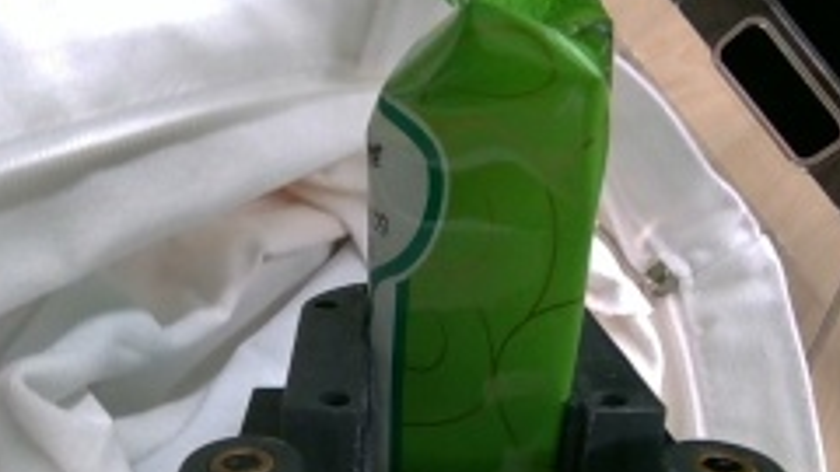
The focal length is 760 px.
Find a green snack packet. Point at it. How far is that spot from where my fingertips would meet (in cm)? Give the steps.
Where the fingertips would meet: pixel (452, 403), depth ≈ 11.4 cm
Green snack packet: pixel (488, 134), depth ≈ 7.5 cm
Ahead = object depth - fingertip depth = 7.5 - 11.4 = -3.9 cm
Right of the fingertips ≈ 0.0 cm
Down from the fingertips ≈ -2.9 cm
Distance = sqrt(ahead^2 + right^2 + down^2) = sqrt((-3.9)^2 + 0.0^2 + (-2.9)^2) = 4.9 cm
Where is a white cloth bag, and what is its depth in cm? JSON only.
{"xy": [5, 138], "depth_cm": 14.0}
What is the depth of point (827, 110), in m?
0.41
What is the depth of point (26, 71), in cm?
13.8
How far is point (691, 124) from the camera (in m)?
0.46
